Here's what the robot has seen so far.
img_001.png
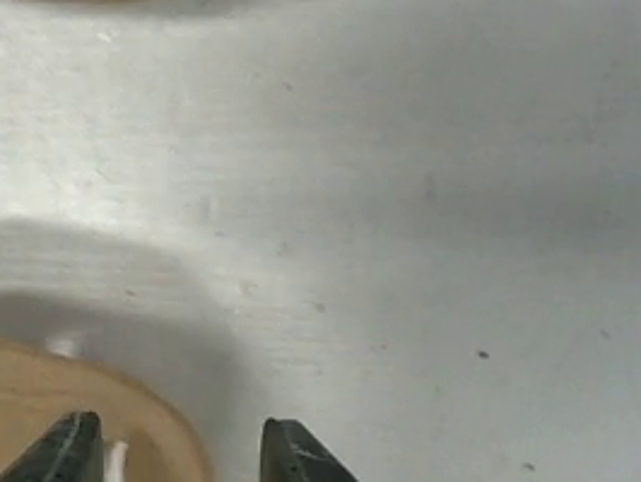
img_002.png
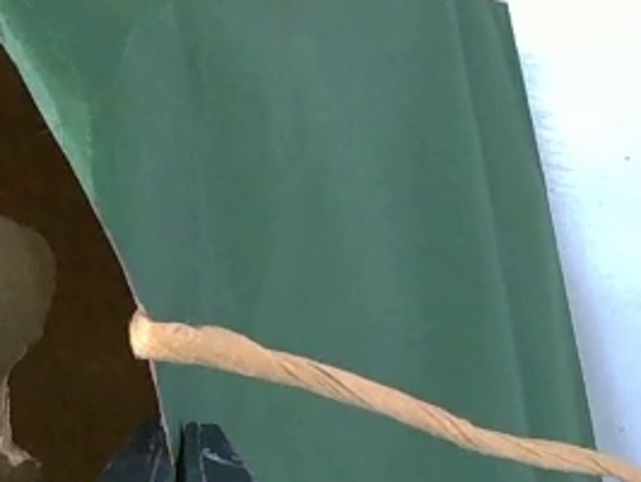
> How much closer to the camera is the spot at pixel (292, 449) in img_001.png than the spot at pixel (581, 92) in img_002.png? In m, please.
0.275
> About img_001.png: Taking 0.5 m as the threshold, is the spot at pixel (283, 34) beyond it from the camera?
Nope
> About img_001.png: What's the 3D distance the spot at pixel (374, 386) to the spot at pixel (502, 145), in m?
0.069
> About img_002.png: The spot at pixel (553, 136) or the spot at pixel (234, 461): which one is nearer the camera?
spot at pixel (234, 461)
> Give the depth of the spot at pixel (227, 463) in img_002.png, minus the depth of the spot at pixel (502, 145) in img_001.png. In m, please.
-0.121
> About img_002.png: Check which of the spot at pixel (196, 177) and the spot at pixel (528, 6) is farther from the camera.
spot at pixel (528, 6)
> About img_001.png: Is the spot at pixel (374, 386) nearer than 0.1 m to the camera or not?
Nope
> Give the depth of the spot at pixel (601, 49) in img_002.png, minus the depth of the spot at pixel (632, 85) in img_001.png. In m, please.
0.161
